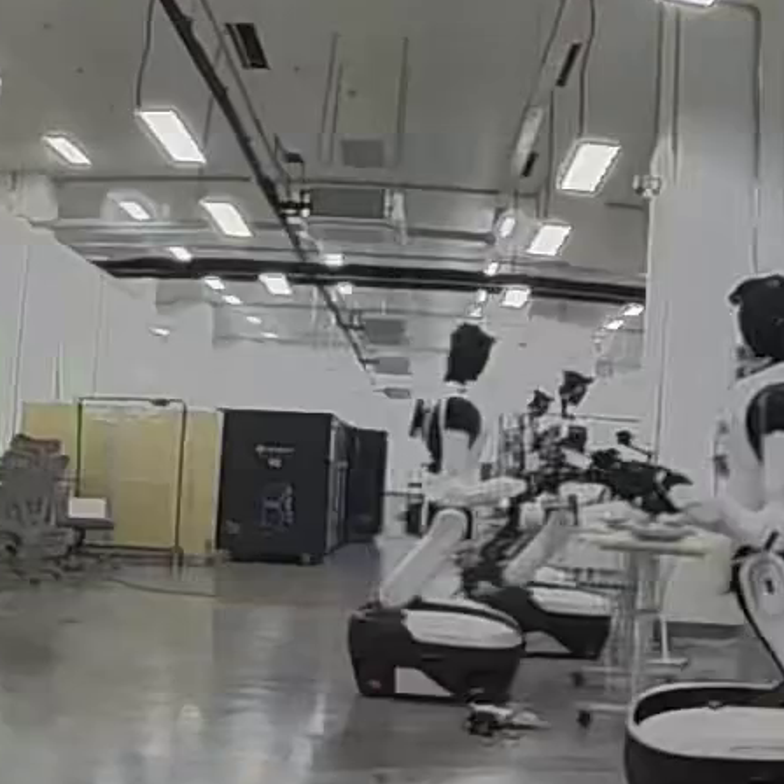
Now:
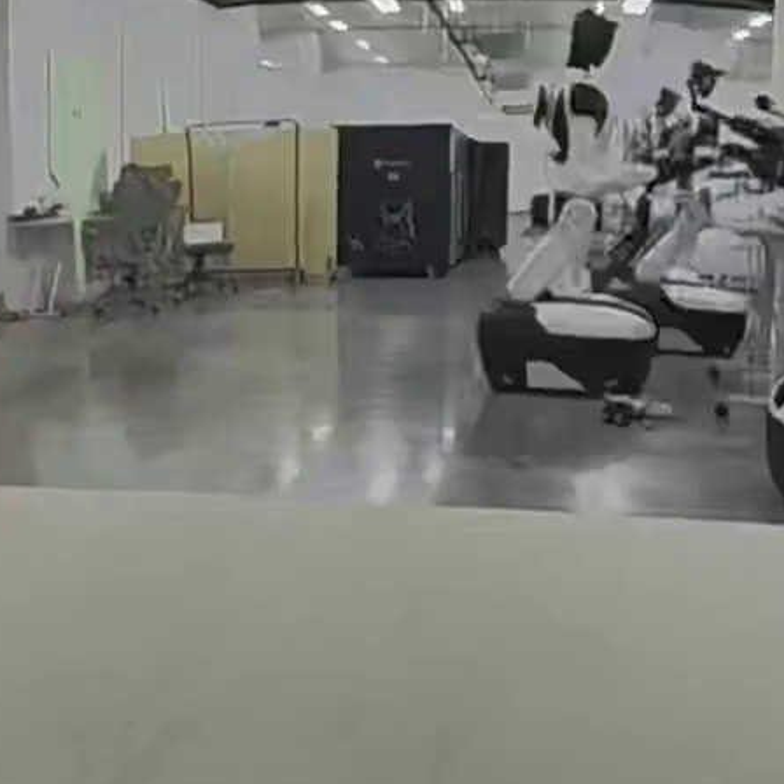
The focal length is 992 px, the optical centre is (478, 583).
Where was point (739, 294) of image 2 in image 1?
[604, 596]
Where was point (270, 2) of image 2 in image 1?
[168, 275]
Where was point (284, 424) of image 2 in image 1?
[156, 716]
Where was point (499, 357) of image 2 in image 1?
[369, 662]
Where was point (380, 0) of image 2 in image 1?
[273, 282]
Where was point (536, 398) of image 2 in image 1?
[403, 703]
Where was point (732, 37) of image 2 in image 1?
[605, 329]
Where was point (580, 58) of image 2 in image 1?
[457, 370]
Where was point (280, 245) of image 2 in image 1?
[161, 525]
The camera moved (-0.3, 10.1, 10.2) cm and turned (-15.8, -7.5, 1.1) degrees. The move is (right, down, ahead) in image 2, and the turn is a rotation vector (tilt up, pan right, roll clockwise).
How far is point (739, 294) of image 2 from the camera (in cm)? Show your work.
Match in image 1: (604, 596)
Lens distortion: too large to triangulate
Estimated depth ≈ 479.4 cm
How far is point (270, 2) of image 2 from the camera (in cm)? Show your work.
Match in image 1: (168, 275)
Lens distortion: too large to triangulate
Estimated depth ≈ 708.9 cm
